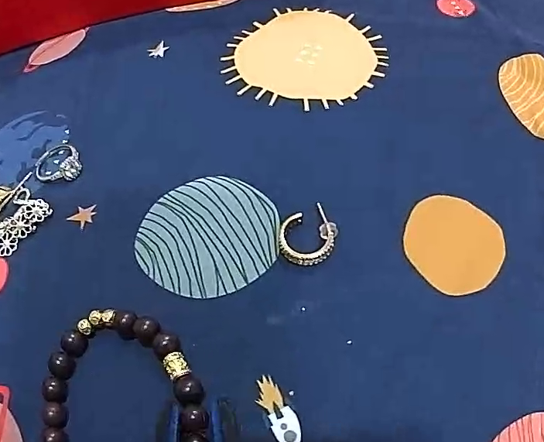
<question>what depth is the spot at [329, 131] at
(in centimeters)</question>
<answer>About 17.4 centimeters.</answer>
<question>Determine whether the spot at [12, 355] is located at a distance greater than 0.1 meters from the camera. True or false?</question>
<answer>True.</answer>
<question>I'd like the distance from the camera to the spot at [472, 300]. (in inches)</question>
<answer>About 5.3 inches.</answer>
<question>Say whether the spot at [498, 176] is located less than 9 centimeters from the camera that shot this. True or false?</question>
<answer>False.</answer>
